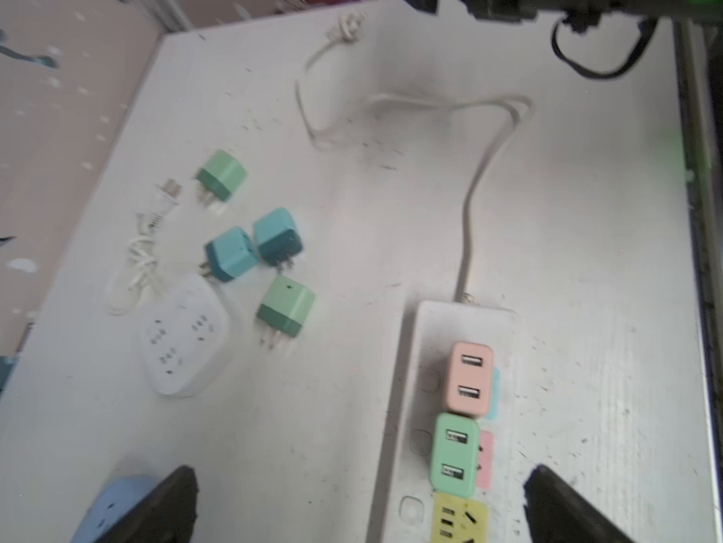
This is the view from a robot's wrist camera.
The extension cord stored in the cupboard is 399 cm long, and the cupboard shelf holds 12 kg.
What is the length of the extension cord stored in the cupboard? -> The extension cord in the cupboard is 399 cm long.
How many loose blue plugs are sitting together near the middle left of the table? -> Two
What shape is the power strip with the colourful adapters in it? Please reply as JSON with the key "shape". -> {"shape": "long rectangle"}
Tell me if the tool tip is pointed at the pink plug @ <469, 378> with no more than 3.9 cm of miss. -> No.
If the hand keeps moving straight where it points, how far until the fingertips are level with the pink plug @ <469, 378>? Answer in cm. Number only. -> 9.9
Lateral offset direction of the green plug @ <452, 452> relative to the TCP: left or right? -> right
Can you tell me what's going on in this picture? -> A white table holds a white power strip with colourful adapters plugged in, along with some loose green and blue plugs, a white multi-socket block and white cords.
